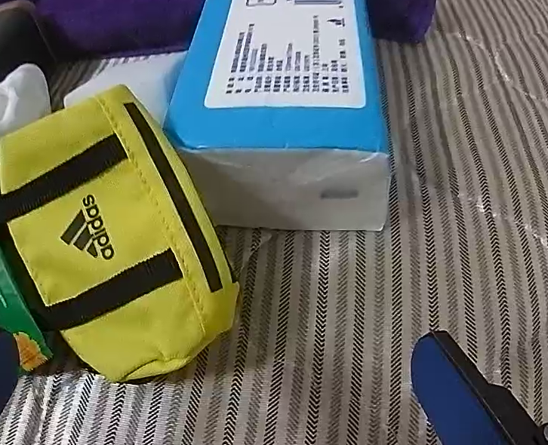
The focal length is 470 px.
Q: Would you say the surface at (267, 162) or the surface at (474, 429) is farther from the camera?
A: The surface at (267, 162)
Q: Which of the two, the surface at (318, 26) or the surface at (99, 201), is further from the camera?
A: The surface at (318, 26)
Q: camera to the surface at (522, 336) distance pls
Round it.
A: Approximately 18 cm
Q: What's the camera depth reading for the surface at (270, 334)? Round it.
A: Approximately 19 cm
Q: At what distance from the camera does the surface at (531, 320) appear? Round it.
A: Approximately 18 cm
